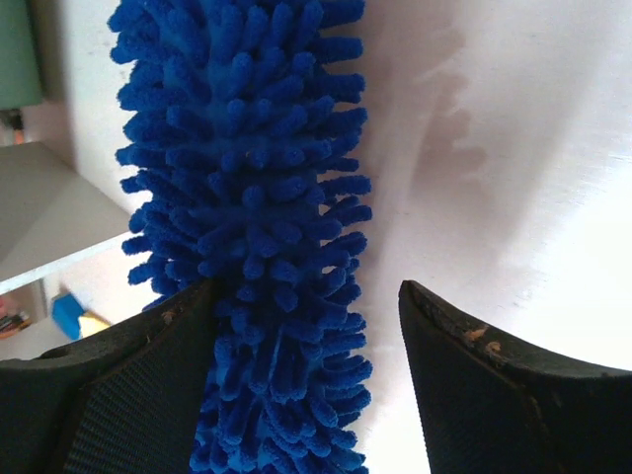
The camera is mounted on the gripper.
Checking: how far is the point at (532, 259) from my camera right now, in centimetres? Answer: 16.4
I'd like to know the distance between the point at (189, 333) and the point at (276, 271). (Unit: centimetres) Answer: 3.7
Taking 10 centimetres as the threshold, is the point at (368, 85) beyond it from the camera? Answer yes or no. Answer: Yes.
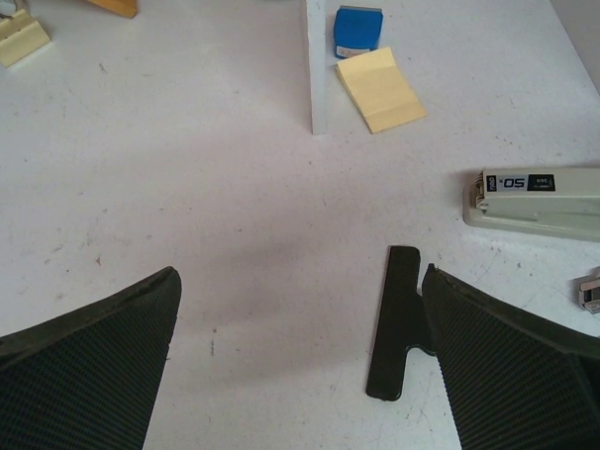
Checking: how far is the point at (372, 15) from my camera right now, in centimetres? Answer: 35.2
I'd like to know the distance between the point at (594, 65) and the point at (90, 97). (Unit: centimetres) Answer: 44.4
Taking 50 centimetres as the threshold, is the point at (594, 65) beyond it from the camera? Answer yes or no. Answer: No.
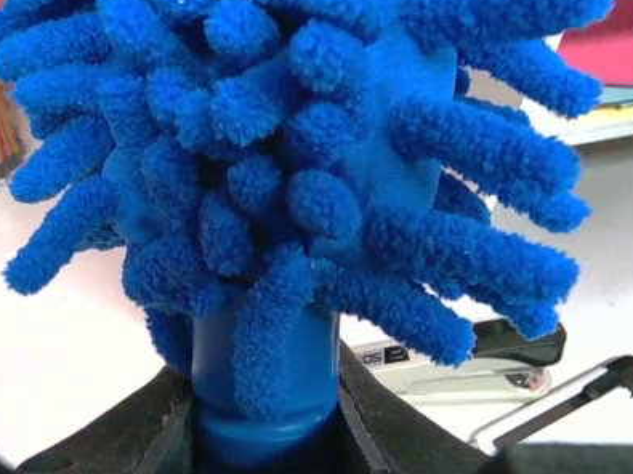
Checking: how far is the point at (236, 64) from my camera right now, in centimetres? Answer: 8.0
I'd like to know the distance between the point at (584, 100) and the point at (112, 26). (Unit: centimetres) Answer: 6.5
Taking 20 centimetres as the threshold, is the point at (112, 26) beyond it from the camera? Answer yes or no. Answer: No.
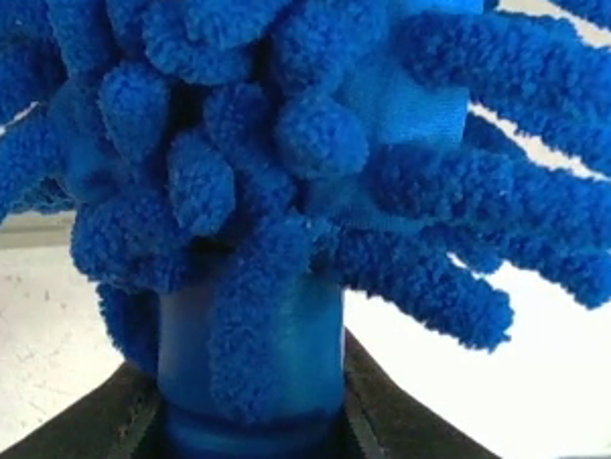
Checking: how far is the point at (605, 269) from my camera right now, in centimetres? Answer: 8.4
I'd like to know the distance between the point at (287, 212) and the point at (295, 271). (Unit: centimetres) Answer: 0.7
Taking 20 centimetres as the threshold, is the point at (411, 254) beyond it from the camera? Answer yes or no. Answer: No.
